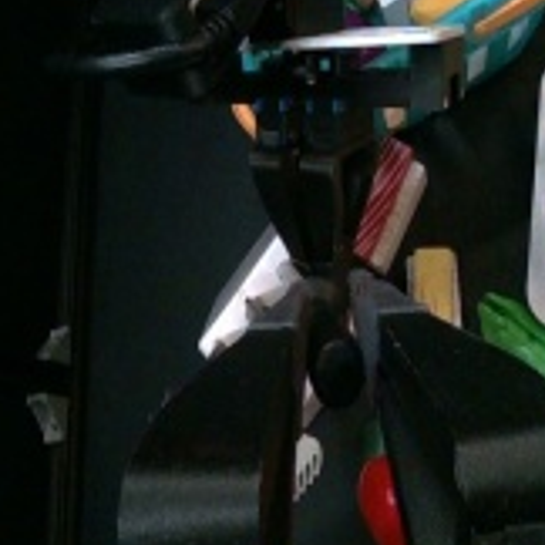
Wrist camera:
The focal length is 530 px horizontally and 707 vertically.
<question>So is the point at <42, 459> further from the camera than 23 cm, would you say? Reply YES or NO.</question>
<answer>YES.</answer>
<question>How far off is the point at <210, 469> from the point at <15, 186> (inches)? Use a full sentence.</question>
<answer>Taking depth into account, the point at <15, 186> and the point at <210, 469> are 18.4 in apart.</answer>
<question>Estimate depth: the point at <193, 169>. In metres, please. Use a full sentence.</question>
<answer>The depth of the point at <193, 169> is 0.507 m.</answer>
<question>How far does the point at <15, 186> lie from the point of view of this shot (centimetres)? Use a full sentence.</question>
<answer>From the viewpoint of this photo, the point at <15, 186> is 47.9 cm away.</answer>
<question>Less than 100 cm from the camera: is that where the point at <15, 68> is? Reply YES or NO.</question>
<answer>YES.</answer>
